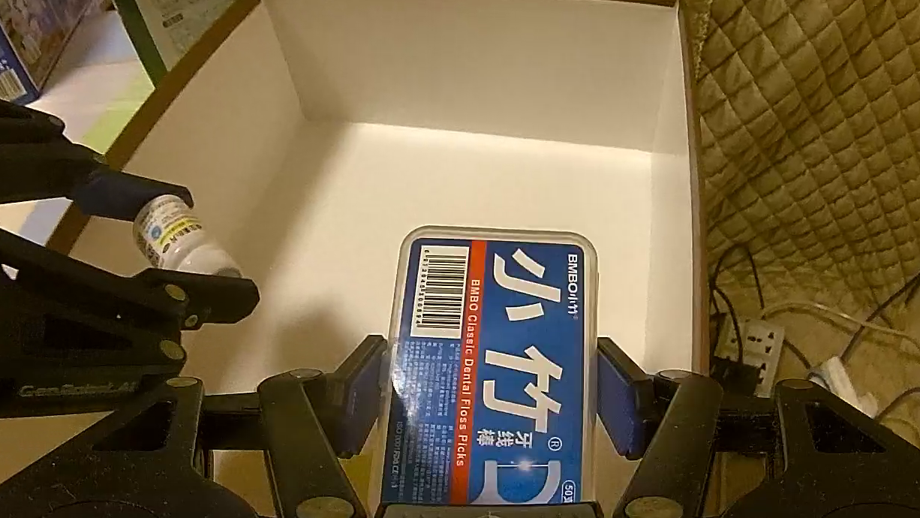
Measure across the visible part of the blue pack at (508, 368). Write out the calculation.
Actual size ≈ 4.7 cm
Opposite edges: (390, 364), (593, 372)
Size in pixels = √((593 - 390)² + (372 - 364)²) = 203 px
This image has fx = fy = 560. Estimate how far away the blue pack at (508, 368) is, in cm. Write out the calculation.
Distance = focal length · actual size / size in pixels = 560 · 4.7 / 203 = 13.0 cm
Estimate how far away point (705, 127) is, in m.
0.47
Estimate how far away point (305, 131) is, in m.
0.38
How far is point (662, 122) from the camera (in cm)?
30.5
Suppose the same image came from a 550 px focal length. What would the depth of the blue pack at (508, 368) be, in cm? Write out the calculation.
Distance = focal length · actual size / size in pixels = 550 · 4.7 / 203 = 12.7 cm
